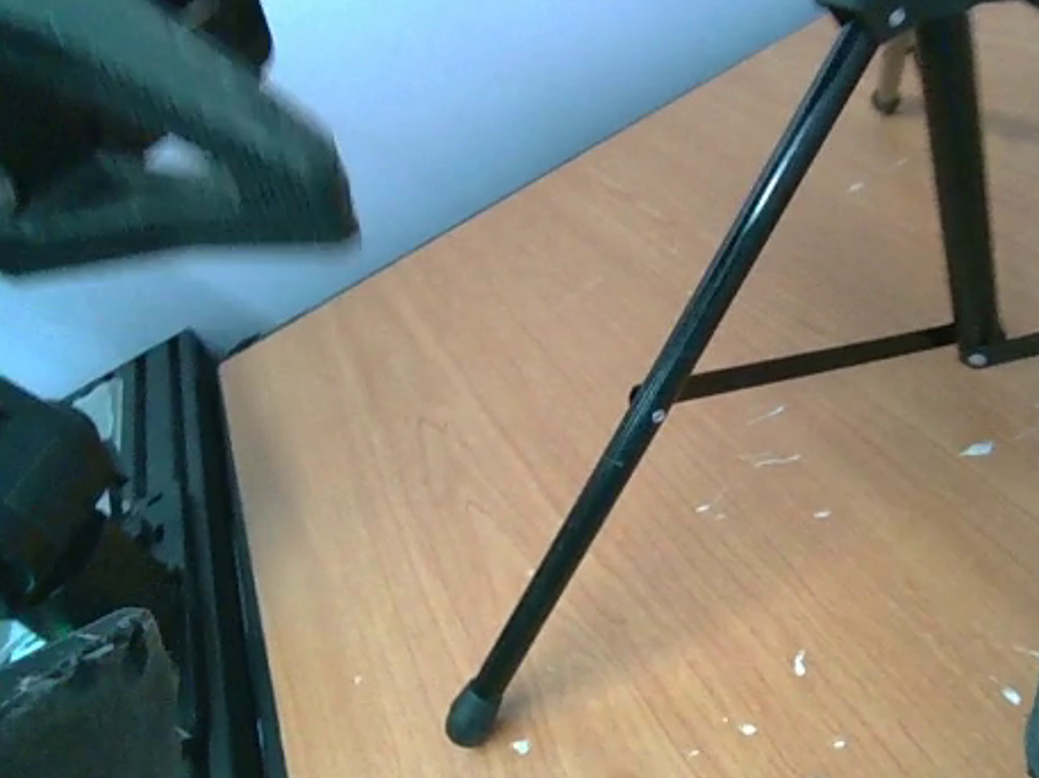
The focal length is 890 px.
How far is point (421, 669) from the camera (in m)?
0.395
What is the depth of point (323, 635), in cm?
42.9
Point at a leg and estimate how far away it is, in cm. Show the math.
Pixel: (476, 706)
Edges: (457, 743), (861, 31)
Apparent size = sqrt((861 - 457)**2 + (743 - 31)**2) = 819 px
Physical size ~ 29.8 cm
Distance = focal length * physical size / apparent size = 890 * 29.8 / 819 = 32.4 cm
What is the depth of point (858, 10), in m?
0.267
